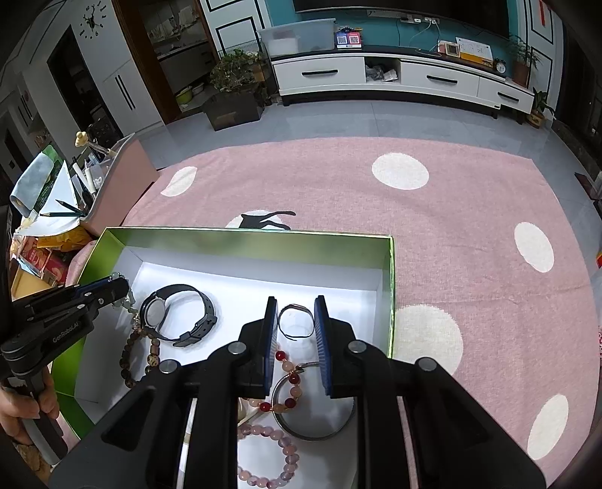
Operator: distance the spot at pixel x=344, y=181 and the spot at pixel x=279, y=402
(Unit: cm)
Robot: 23.1 centimetres
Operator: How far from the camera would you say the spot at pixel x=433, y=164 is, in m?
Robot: 0.250 metres
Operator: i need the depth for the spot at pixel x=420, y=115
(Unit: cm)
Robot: 116.1 centimetres
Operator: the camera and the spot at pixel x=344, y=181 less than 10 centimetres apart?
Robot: no
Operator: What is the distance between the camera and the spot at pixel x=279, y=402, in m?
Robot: 0.139 metres
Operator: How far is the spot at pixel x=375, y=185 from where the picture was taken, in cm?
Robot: 24.7 centimetres
